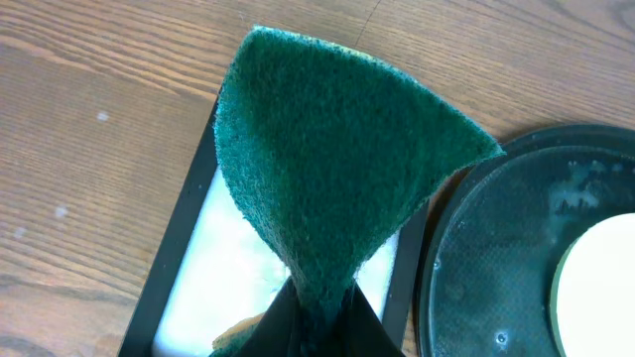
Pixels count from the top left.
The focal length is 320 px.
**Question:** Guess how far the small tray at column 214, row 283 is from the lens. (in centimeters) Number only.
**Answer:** 26.3

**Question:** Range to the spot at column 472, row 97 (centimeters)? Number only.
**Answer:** 32.7

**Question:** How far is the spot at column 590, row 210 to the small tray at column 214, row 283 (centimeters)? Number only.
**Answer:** 35.2

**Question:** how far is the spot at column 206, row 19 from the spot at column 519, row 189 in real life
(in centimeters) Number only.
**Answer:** 35.0

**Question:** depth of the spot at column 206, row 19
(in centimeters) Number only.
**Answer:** 32.5

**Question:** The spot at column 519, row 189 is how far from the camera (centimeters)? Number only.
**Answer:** 30.2

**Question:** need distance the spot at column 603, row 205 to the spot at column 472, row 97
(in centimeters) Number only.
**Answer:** 16.1

